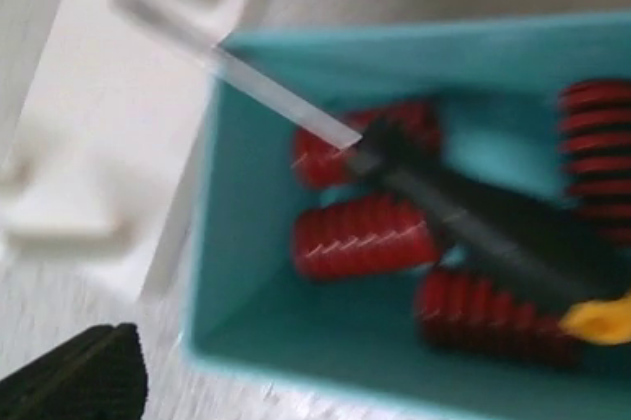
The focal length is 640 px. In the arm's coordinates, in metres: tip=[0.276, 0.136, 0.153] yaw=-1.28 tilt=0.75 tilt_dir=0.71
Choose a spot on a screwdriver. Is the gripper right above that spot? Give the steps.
Screwdriver: at (523, 241)
Spot straight below the gripper: (522, 301)
Error right in the image ≈ 0.006 m
Error up in the image ≈ 0.018 m
Image right, in the arm's axes = (cos(yaw), sin(yaw)) = (cos(-1.28), sin(-1.28)) = (0.287, -0.958)
Image up, in the arm's axes = (-sin(yaw), cos(yaw)) = (0.958, 0.287)
Move = error right · image right + error up · image up = 0.006 · (0.287, -0.958) + 0.018 · (0.958, 0.287) = (0.019, -0.001) m
Goal = tip + move = (0.276, 0.136) + (0.019, -0.001) = (0.295, 0.135) m
Length of the move = √(0.019² + (-0.001)²) = 0.019 m
Lined up (within 0.02 m)? 0.019 < 0.02, so yes
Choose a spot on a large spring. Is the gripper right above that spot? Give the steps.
Large spring: at (465, 314)
Spot straight below the gripper: (522, 301)
Error right in the image ≈ -0.018 m
Error up in the image ≈ -0.004 m
Image right, in the arm's axes = (cos(yaw), sin(yaw)) = (cos(-1.28), sin(-1.28)) = (0.287, -0.958)
Image up, in the arm's axes = (-sin(yaw), cos(yaw)) = (0.958, 0.287)
Move = error right · image right + error up · image up = -0.018 · (0.287, -0.958) + (-0.004) · (0.958, 0.287) = (-0.009, 0.016) m
Goal = tip + move = (0.276, 0.136) + (-0.009, 0.016) = (0.267, 0.152) m
Length of the move = √((-0.009)² + 0.016²) = 0.018 m
Lined up (within 0.02 m)? 0.018 < 0.02, so yes
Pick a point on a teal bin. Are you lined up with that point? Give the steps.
Teal bin: at (262, 322)
Spot straight below the gripper: (522, 301)
Error right in the image ≈ -0.092 m
Error up in the image ≈ -0.009 m
Image right, in the arm's axes = (cos(yaw), sin(yaw)) = (cos(-1.28), sin(-1.28)) = (0.287, -0.958)
Image up, in the arm's axes = (-sin(yaw), cos(yaw)) = (0.958, 0.287)
Move = error right · image right + error up · image up = -0.092 · (0.287, -0.958) + (-0.009) · (0.958, 0.287) = (-0.035, 0.086) m
Goal = tip + move = (0.276, 0.136) + (-0.035, 0.086) = (0.241, 0.222) m
Length of the move = √((-0.035)² + 0.086²) = 0.093 m
Lined up (within 0.02 m)? 0.093 ≥ 0.02, so no
